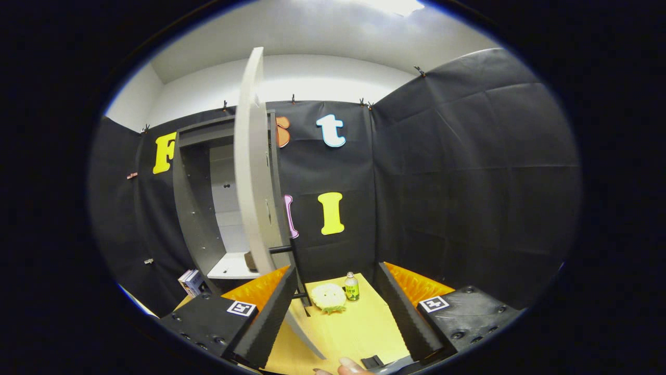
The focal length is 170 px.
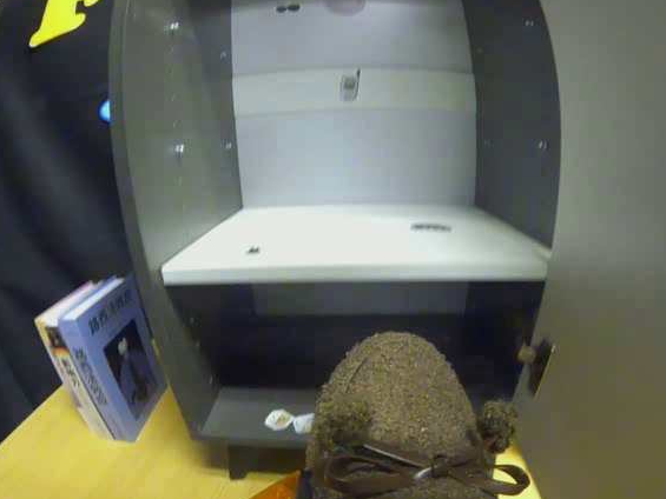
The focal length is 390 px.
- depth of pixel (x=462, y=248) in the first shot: 22.3 inches
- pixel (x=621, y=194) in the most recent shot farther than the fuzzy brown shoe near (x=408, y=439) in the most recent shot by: 3.1 inches
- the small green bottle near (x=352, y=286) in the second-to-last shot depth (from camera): 23.9 inches
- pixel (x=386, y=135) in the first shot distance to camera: 39.5 inches
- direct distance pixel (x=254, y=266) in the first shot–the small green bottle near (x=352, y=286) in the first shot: 15.7 inches
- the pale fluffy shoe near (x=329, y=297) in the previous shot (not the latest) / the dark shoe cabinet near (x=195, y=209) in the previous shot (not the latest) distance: 26.3 inches
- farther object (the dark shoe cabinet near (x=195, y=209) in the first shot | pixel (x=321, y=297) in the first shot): Pixel (x=321, y=297) in the first shot
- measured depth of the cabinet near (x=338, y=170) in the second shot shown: 21.4 inches
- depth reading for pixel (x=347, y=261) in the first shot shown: 43.3 inches
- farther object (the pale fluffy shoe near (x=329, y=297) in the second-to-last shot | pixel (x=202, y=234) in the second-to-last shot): The pale fluffy shoe near (x=329, y=297) in the second-to-last shot
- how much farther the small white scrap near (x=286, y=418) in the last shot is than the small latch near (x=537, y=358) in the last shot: 2.2 inches
